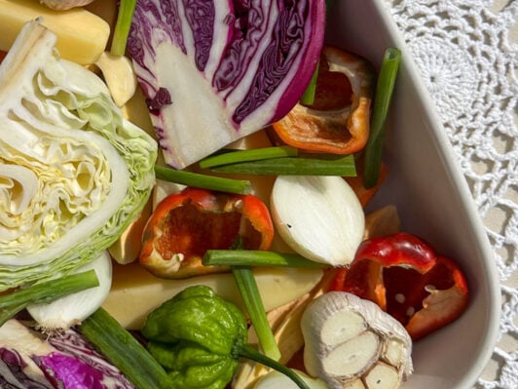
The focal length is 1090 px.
1. what depth is the sliced red pepper near (407, 282) at
0.520 m
2. What's the distance from my viewpoint to the green habanero pepper near (203, 344)?
0.481 m
3. I'm trying to figure out if the surface at (516, 205) or the halved green cabbage near (29, 178) is closer to the camera. Which?
the halved green cabbage near (29, 178)
4. For this image, determine the depth of the surface at (391, 291).
0.527 m
5. How far does the surface at (119, 150) lie from the point of view of this shot?
0.480 m
